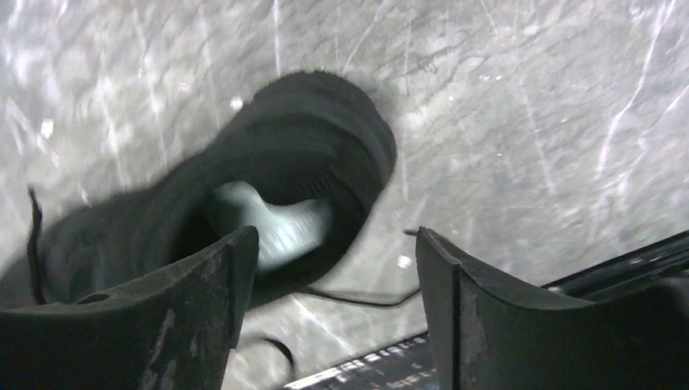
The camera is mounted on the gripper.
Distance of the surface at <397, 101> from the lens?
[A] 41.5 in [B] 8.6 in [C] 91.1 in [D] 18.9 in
B

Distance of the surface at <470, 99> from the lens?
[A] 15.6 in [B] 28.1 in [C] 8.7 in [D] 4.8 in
C

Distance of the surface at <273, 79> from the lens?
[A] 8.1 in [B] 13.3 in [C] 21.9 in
A

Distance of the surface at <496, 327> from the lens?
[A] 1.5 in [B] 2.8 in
B

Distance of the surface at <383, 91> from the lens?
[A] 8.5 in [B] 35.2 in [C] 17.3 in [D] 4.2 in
A

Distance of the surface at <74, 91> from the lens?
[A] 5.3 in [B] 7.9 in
B

